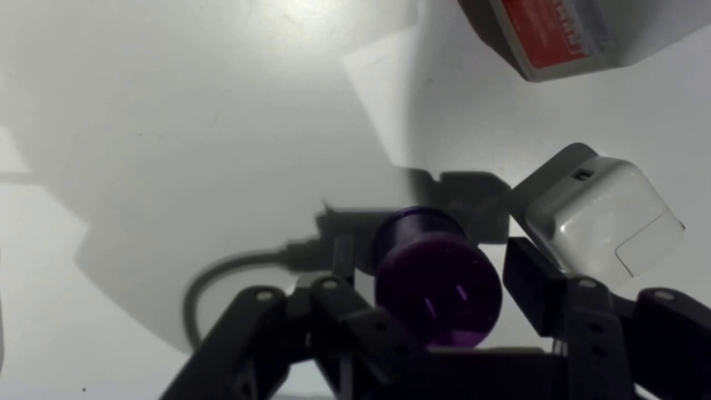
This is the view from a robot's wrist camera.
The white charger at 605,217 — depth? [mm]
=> 162 millimeters
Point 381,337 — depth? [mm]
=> 91 millimeters
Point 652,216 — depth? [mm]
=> 162 millimeters
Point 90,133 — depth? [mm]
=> 189 millimeters
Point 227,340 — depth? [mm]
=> 96 millimeters
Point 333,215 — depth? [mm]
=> 194 millimeters
